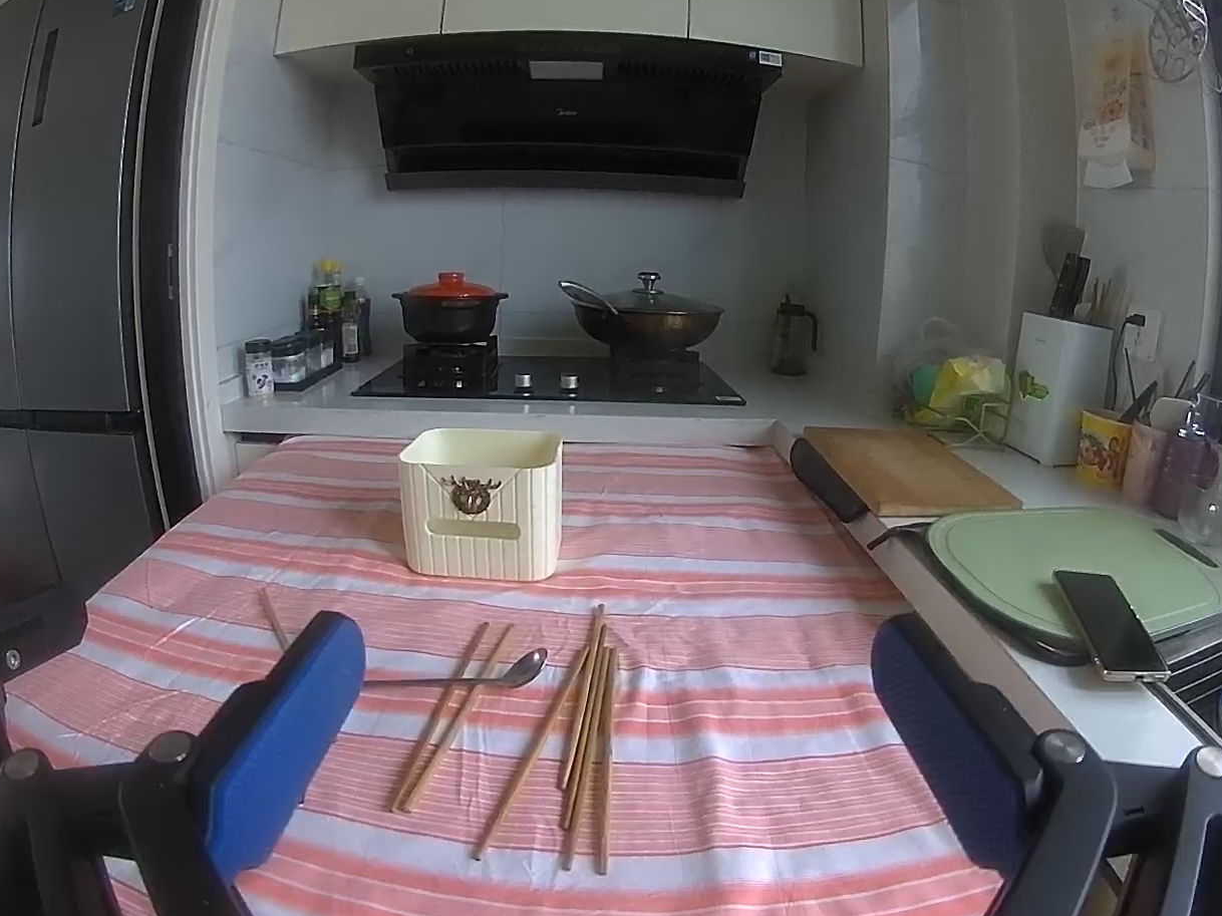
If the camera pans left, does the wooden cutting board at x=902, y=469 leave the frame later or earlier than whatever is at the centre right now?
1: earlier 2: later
1

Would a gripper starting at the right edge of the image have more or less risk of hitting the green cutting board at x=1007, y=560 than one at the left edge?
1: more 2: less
1

